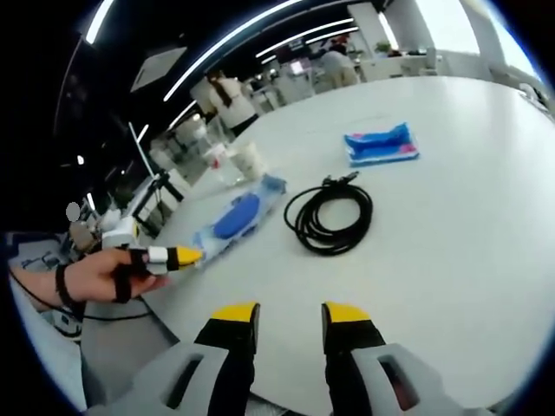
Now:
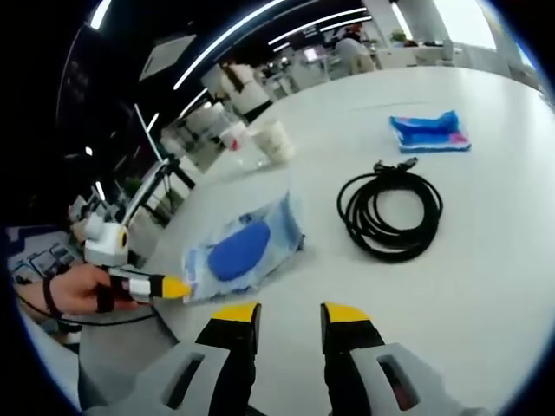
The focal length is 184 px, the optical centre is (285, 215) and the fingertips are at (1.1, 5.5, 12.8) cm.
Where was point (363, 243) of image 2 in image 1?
[307, 243]
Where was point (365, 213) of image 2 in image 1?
[310, 220]
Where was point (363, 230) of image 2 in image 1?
[308, 233]
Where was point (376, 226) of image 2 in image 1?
[316, 229]
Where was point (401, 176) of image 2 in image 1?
[342, 188]
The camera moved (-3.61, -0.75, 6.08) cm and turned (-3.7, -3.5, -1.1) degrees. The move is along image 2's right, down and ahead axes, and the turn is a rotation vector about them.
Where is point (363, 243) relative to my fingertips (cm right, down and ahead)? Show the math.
Match in image 1: (307, 243)
Lens distortion: too large to triangulate
Estimated depth ~ 16.2 cm
Right of the camera ~ 7.5 cm
Down from the camera ~ 2.6 cm
From the fingertips = (right, down, depth) - fingertips = (7.5, 2.6, 16.2) - (1.1, 5.5, 12.8) = (6.4, -2.9, 3.4) cm
If I closed now, would that point be between the fingertips? no
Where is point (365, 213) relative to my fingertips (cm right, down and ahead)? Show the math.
Match in image 1: (310, 220)
Lens distortion: too large to triangulate
Estimated depth ~ 18.0 cm
Right of the camera ~ 8.4 cm
Down from the camera ~ -0.2 cm
From the fingertips = (right, down, depth) - fingertips = (8.4, -0.2, 18.0) - (1.1, 5.5, 12.8) = (7.3, -5.7, 5.2) cm
If I closed now, would that point be between the fingertips? no
